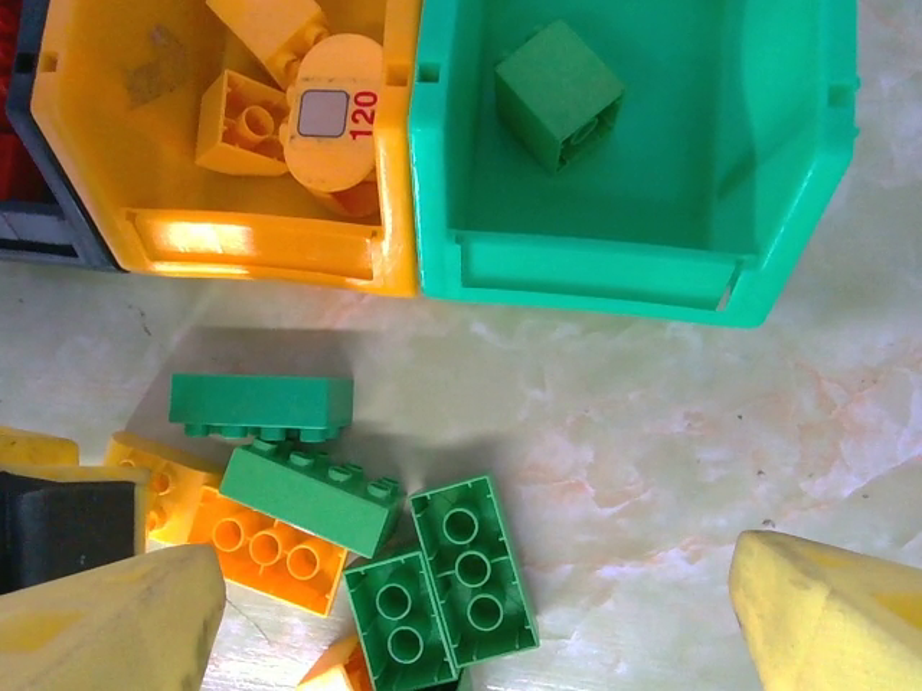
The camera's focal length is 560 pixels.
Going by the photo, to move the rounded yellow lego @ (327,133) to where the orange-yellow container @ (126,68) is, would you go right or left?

left

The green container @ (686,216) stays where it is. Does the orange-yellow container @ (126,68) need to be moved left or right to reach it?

right

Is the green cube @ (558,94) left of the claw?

no

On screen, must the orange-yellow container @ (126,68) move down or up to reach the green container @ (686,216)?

down

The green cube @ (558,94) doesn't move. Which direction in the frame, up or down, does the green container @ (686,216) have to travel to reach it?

up

